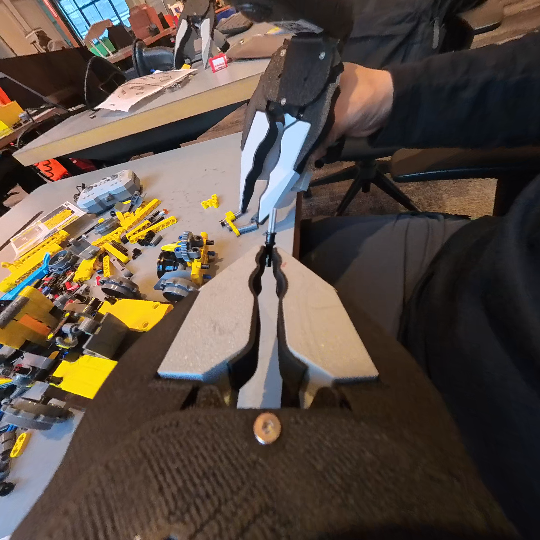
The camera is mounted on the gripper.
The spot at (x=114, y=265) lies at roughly 291 millimeters from the camera.
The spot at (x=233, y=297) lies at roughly 92 millimeters from the camera.
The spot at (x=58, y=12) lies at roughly 4233 millimeters from the camera.
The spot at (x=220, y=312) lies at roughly 85 millimeters from the camera.
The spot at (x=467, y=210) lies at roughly 1006 millimeters from the camera.
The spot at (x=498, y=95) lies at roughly 220 millimeters from the camera.
